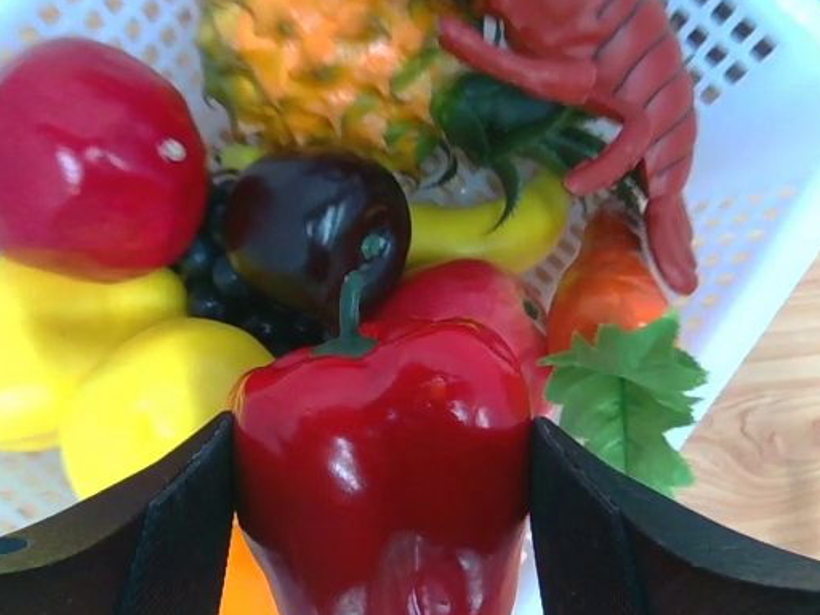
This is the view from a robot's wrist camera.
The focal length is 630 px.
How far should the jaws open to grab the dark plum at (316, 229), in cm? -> 6.4 centimetres.
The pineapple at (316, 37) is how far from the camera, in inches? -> 8.0 inches.
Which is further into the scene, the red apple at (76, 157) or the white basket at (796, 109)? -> The white basket.
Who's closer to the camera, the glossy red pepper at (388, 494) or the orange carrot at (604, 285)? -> The glossy red pepper.
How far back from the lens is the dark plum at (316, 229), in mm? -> 198 millimetres.
